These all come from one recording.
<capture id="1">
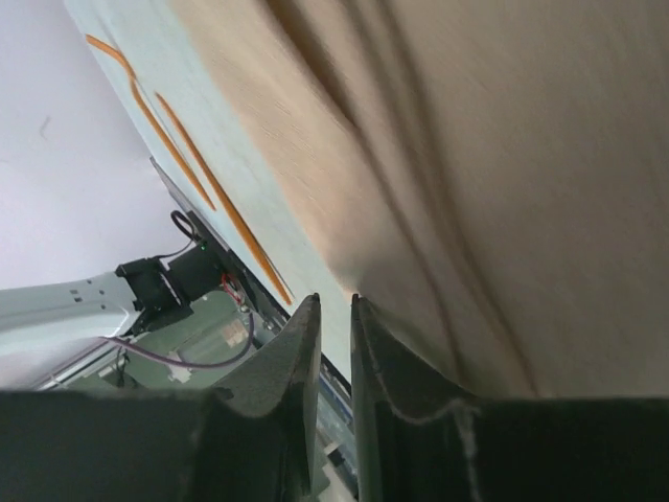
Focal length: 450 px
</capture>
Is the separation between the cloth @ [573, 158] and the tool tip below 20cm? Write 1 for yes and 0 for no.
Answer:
1
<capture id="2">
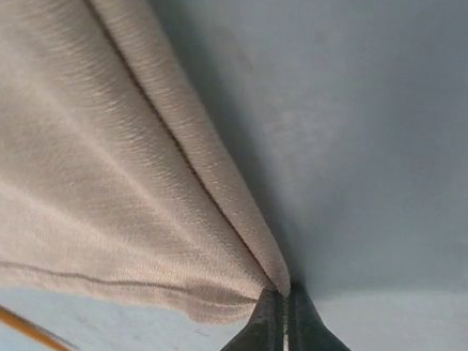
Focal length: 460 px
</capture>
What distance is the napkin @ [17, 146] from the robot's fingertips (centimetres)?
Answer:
9.3cm
